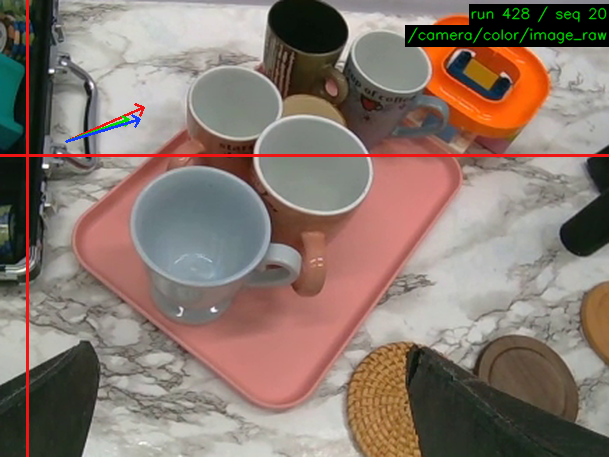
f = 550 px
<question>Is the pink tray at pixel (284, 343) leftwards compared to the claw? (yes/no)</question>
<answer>no</answer>
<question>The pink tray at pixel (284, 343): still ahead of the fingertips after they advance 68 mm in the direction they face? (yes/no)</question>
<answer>yes</answer>
